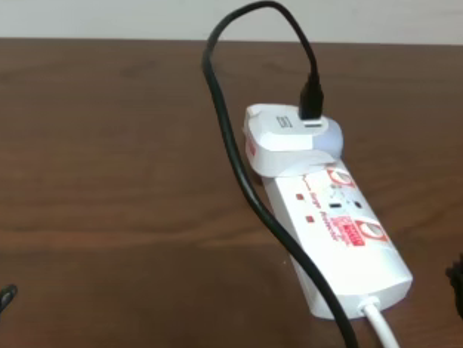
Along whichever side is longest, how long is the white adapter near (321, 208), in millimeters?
155mm or so.
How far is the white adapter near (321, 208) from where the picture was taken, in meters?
The depth is 0.33m.
